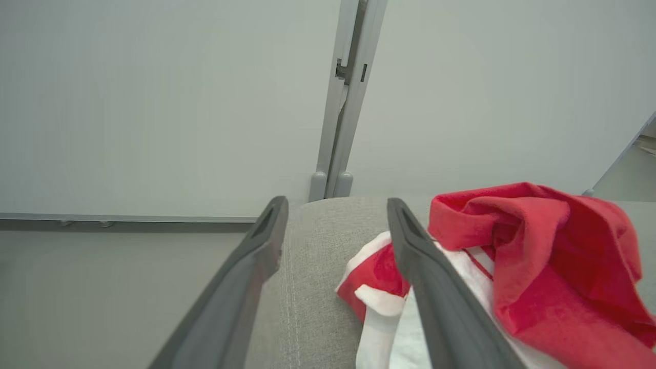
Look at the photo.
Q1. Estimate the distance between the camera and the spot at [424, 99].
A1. 55.4 centimeters.

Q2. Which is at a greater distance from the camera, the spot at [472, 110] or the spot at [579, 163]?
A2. The spot at [579, 163].

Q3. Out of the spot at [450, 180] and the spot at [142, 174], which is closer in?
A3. The spot at [142, 174].

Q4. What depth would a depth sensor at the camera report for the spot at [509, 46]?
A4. 51.7 centimeters.

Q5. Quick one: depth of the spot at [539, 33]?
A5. 51.1 centimeters.

